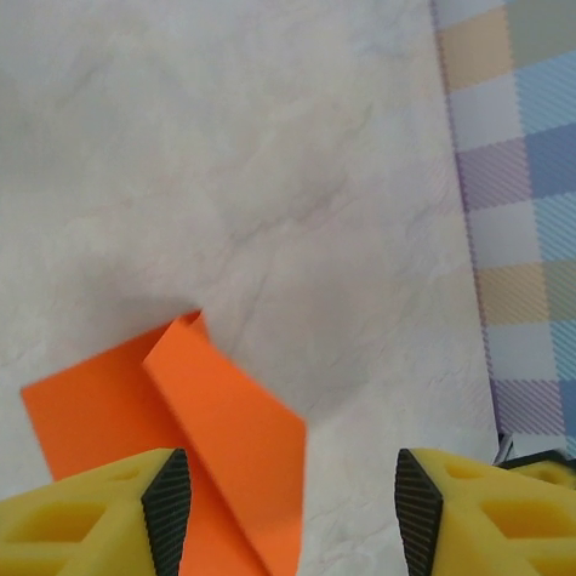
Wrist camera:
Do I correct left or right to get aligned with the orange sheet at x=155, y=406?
left
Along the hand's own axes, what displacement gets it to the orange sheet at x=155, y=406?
left: 0.061 m, down: 0.070 m and forward: 0.105 m
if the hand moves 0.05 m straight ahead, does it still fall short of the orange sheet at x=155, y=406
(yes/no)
yes
